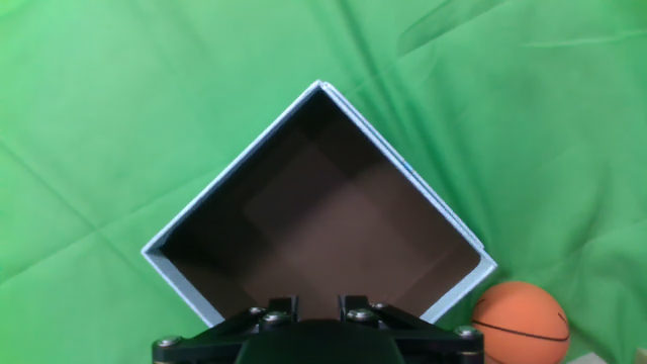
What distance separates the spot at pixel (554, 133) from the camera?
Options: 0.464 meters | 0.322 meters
0.322 meters

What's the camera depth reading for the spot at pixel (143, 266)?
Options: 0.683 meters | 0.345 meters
0.345 meters

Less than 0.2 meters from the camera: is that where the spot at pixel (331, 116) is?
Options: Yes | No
No

